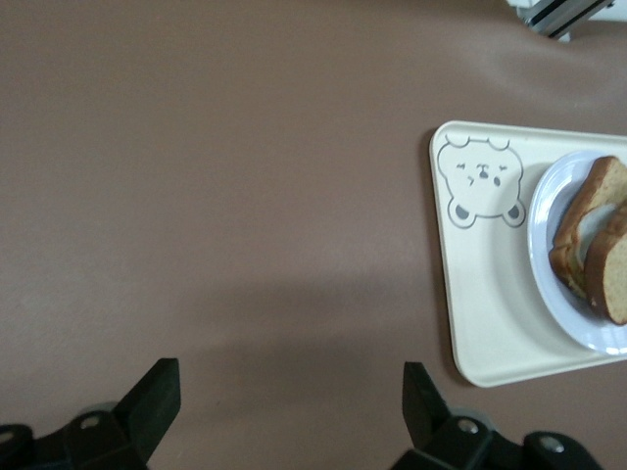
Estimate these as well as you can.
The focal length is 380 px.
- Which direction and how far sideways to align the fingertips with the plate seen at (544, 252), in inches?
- Right by 10.1in
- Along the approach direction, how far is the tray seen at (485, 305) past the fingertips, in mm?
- Roughly 220mm
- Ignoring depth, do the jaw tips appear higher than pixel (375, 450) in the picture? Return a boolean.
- True
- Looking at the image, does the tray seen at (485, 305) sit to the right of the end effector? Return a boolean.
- True
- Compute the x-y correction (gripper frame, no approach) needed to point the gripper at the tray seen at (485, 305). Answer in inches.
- Right by 7.2in; down by 1.0in
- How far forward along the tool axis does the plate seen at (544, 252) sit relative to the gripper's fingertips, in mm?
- Roughly 247mm
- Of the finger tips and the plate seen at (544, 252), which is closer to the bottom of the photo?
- The finger tips
